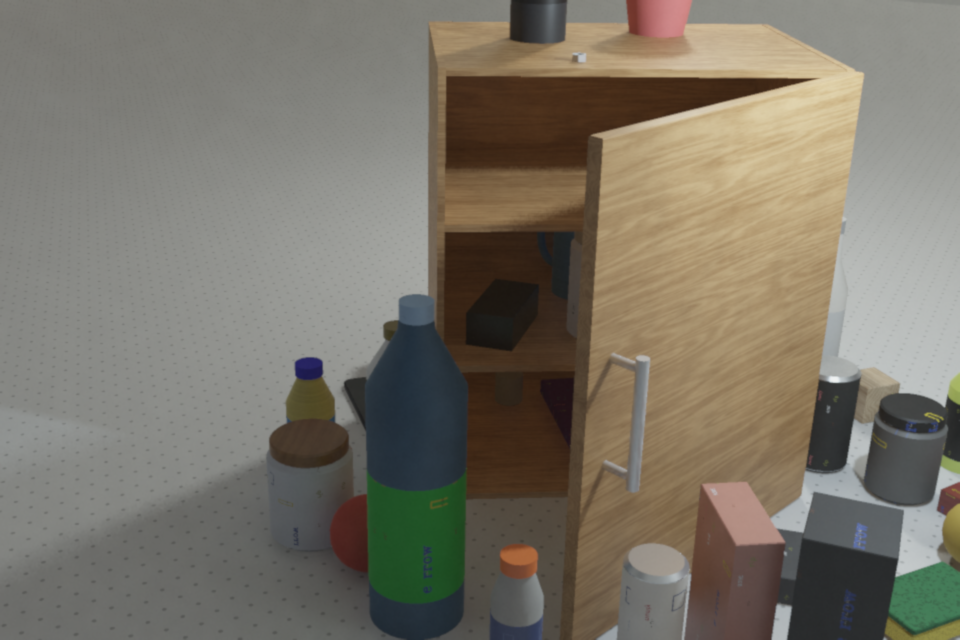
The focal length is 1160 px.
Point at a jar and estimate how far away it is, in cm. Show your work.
Position in the image: (906, 449)
Opposite edges: (870, 441), (942, 456)
Span in the image = sqrt((942 - 870)**2 + (456 - 441)**2) = 74 px
Physical span ~ 7.5 cm
Depth = focal length * physical span / span in the image = 1160 * 7.5 / 74 = 117.6 cm
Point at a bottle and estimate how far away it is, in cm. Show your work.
Position in the image: (416, 479)
Opposite edges: (367, 467), (466, 467)
Span in the image = 466 - 367 = 99 px
Physical span ~ 8.5 cm
Depth = focal length * physical span / span in the image = 1160 * 8.5 / 99 = 99.6 cm
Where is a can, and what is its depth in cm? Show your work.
Position in the image: (833, 415)
Opposite edges: (825, 472), (842, 358)
Span in the image = sqrt((842 - 825)**2 + (472 - 358)**2) = 115 px
Physical span ~ 13.2 cm
Depth = focal length * physical span / span in the image = 1160 * 13.2 / 115 = 133.1 cm
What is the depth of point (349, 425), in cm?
141.4
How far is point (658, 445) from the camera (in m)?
1.026
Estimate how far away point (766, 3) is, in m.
5.016
